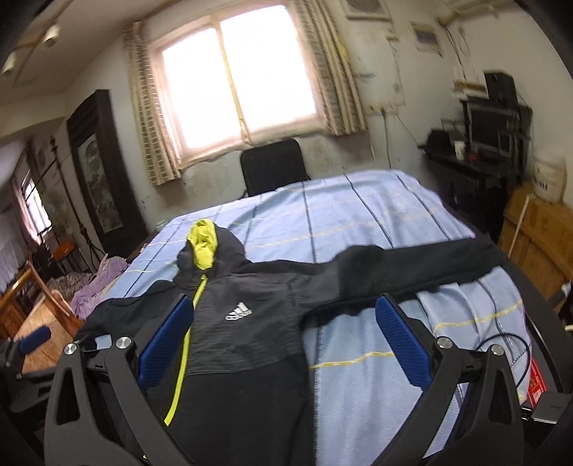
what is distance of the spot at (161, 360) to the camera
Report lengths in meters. 0.069 meters.
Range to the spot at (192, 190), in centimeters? 154.8 centimeters.
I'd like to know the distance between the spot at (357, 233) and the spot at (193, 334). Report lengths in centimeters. 35.5 centimeters.
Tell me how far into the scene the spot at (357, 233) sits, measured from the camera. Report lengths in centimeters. 43.4 centimeters.
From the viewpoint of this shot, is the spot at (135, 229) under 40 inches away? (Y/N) N.
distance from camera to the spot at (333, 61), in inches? 38.4 inches.
